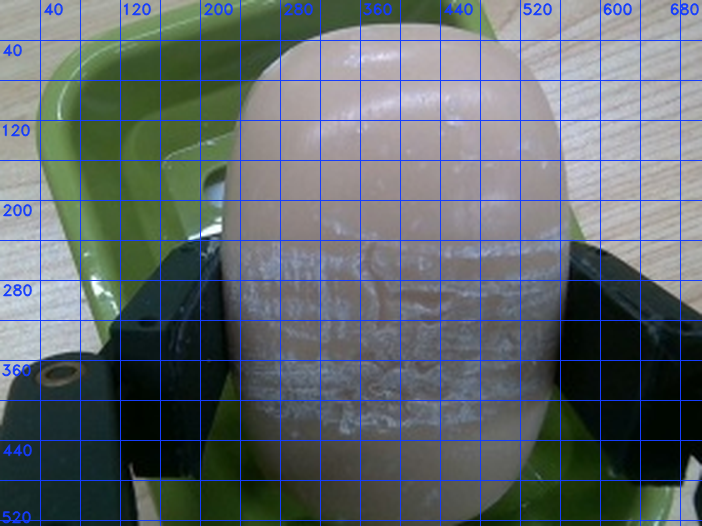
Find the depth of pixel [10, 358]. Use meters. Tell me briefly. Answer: The estimated depth of pixel [10, 358] from the camera is 0.122 m.
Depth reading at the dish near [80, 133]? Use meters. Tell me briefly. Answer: Looking through the camera, the dish near [80, 133] is about 0.096 m away.
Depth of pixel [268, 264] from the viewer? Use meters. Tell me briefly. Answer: In this image, the depth of pixel [268, 264] is roughly 0.069 m.
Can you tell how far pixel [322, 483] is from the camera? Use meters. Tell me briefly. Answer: Pixel [322, 483] is at a depth of 0.078 m.
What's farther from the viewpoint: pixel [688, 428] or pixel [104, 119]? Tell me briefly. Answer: Given pixel [688, 428] and pixel [104, 119], the farther one from the lens is pixel [104, 119].
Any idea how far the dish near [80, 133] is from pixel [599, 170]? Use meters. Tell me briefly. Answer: From the dish near [80, 133] to pixel [599, 170] it is 0.126 m.
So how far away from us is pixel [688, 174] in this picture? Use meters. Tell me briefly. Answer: Pixel [688, 174] lies at roughly 0.144 m from the camera.
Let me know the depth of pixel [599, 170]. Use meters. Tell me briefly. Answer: From where the picture was taken, pixel [599, 170] is about 0.142 m away.
